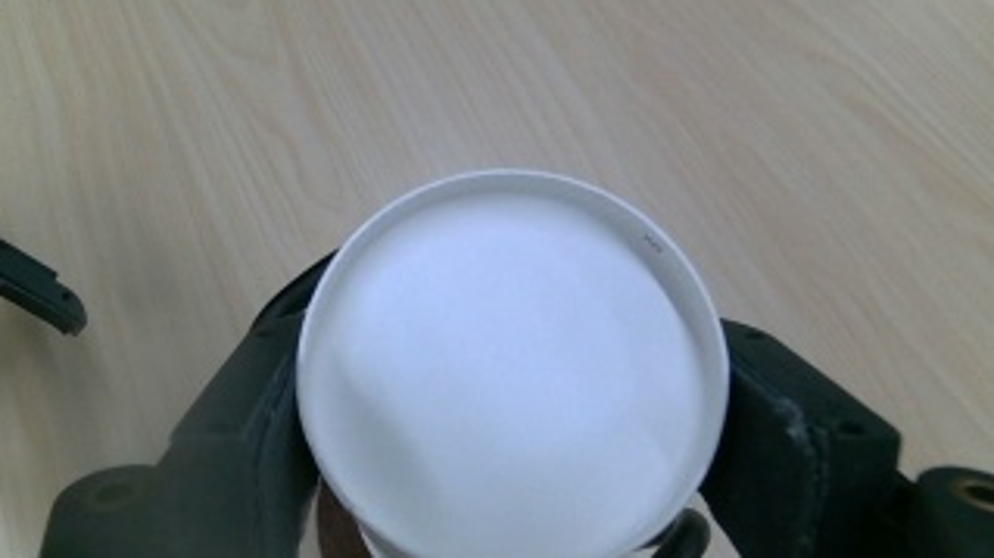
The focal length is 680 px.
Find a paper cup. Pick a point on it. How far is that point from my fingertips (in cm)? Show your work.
Where the fingertips would meet: pixel (494, 372), depth: about 11.2 cm
Paper cup: pixel (512, 360), depth: about 8.5 cm
Forward = object depth - fingertip depth = 8.5 - 11.2 = -2.7 cm
Right of the fingertips: about 0.0 cm
Down from the fingertips: about -0.3 cm
Distance = sqrt(forward^2 + right^2 + down^2) = sqrt((-2.7)^2 + 0.0^2 + (-0.3)^2) = 2.7 cm
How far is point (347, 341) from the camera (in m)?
0.086
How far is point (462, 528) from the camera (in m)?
0.077
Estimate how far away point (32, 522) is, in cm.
25.6
